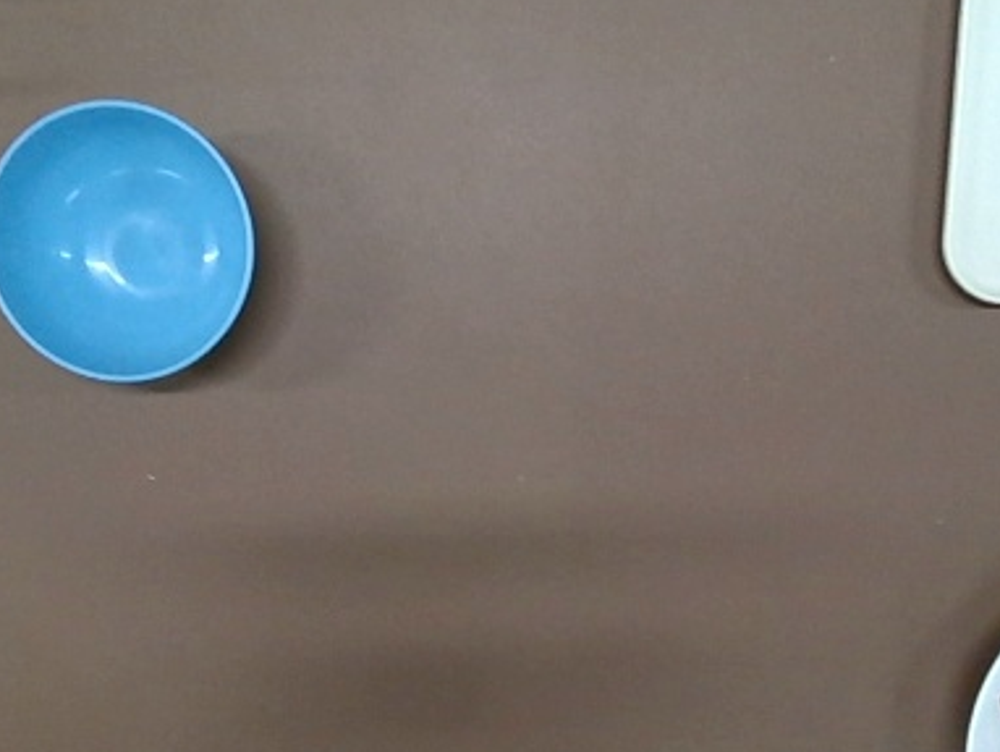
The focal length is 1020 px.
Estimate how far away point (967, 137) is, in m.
0.53
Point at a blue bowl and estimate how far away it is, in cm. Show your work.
Position in the image: (119, 237)
Endpoints: (116, 100), (116, 381)
Apparent span = 381 - 100 = 281 px
Physical span ≈ 13.7 cm
Distance = focal length * physical span / apparent span = 1020 * 13.7 / 281 = 49.7 cm
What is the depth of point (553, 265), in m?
0.55
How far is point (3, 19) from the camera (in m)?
0.53
